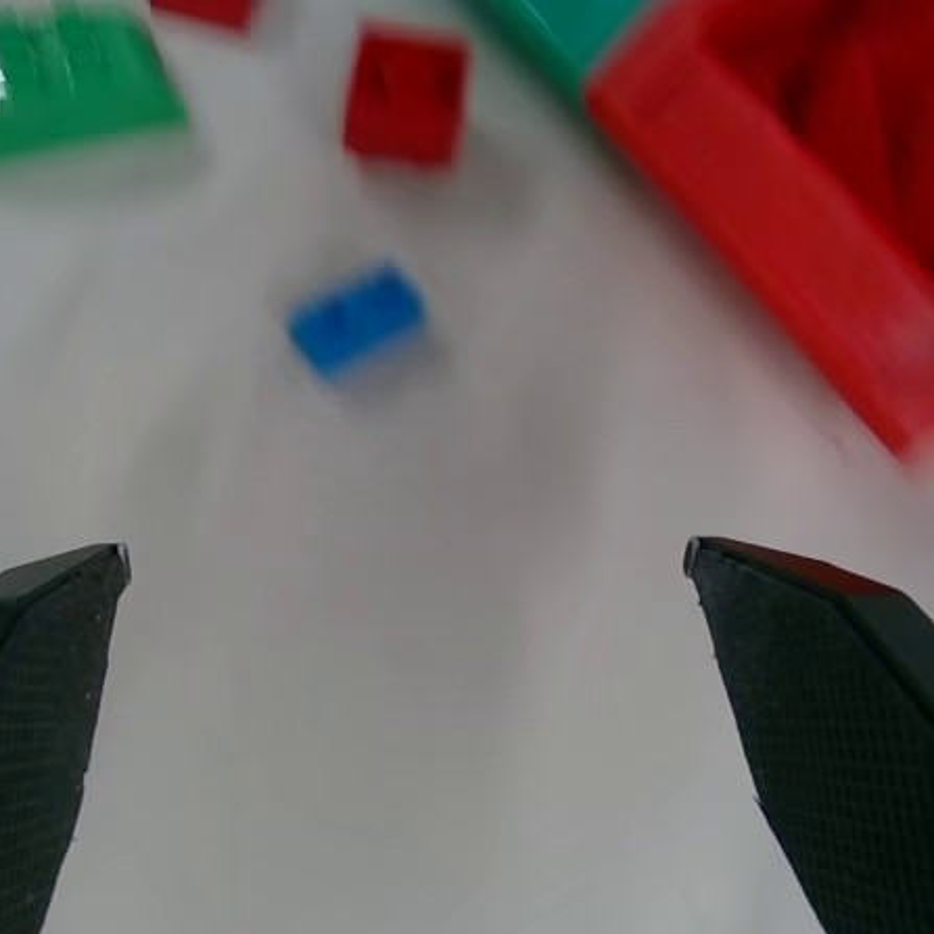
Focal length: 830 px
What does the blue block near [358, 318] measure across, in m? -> approx. 0.020m
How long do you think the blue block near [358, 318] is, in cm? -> approx. 3.3cm
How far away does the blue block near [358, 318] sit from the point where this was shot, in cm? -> approx. 21.5cm
